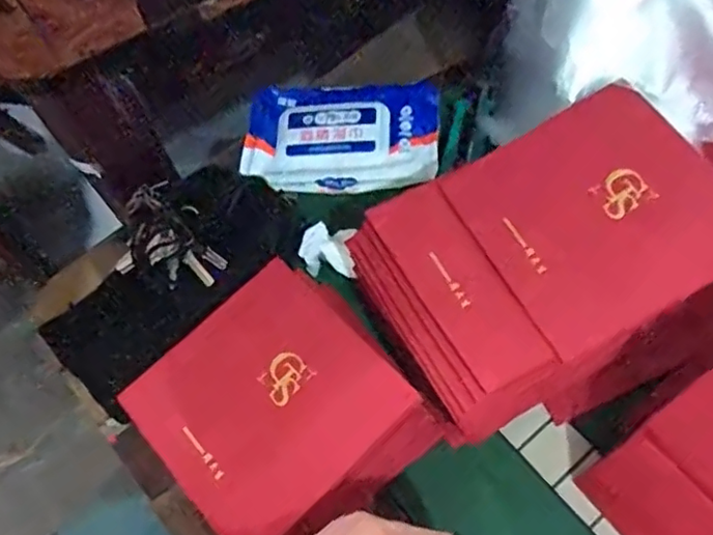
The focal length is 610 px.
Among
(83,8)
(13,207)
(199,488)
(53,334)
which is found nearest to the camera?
(83,8)

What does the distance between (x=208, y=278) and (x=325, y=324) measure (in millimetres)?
94

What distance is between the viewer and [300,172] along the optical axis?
0.503m

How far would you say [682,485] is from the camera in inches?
14.75

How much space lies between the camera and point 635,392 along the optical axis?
413mm

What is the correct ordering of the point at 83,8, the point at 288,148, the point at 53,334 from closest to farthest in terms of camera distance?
the point at 83,8, the point at 53,334, the point at 288,148

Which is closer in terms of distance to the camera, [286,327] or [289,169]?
[286,327]

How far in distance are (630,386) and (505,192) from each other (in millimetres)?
160

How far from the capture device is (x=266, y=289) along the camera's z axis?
42.4cm

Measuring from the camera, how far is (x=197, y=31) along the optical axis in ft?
1.384

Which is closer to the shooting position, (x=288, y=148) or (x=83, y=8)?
(x=83, y=8)

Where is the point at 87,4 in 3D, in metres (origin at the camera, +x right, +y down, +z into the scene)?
(-0.161, -0.157, 0.365)

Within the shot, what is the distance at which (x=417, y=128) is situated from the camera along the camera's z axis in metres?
0.511

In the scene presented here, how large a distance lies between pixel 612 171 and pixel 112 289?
0.365 metres

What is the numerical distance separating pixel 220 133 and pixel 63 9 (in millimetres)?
162

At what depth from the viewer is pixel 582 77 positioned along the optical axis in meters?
0.406

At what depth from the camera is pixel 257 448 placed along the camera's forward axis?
1.399 ft

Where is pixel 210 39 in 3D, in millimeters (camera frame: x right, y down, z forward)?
(-104, -162, 435)

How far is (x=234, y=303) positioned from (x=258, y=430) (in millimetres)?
92

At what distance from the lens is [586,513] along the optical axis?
39.0 cm

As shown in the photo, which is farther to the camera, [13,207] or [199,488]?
[13,207]

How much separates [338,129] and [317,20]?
87 mm

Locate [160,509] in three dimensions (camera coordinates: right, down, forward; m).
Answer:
(-0.136, 0.168, 0.423)
